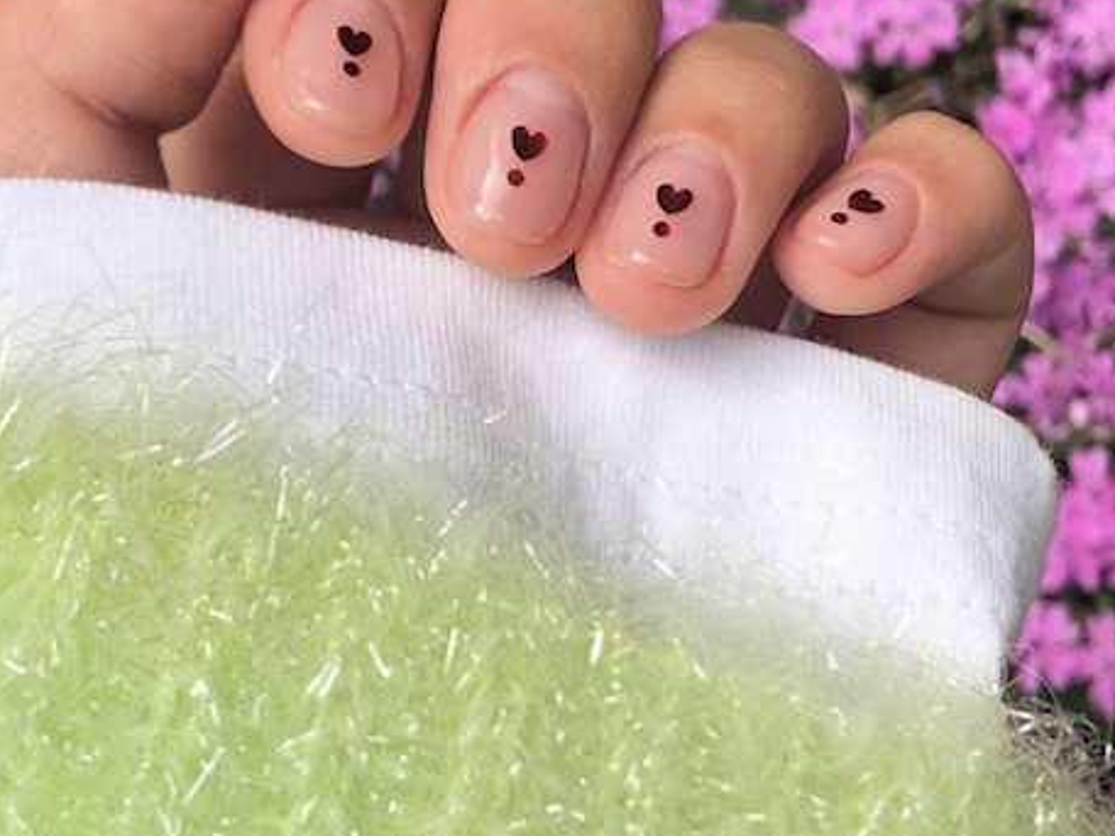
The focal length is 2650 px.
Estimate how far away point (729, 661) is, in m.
0.204
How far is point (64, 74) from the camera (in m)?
0.254
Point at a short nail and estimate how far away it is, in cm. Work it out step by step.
Position in the image: (522, 157)
Edges: (507, 238), (541, 72)
Span in the image = √((541 - 507)² + (238 - 72)²) = 169 px
Real span ≈ 1.4 cm
Depth = focal length × real span / span in the image = 2650 × 1.4 / 169 = 22.0 cm
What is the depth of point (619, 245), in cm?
21.8
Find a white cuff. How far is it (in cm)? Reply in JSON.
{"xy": [490, 394], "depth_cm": 21.6}
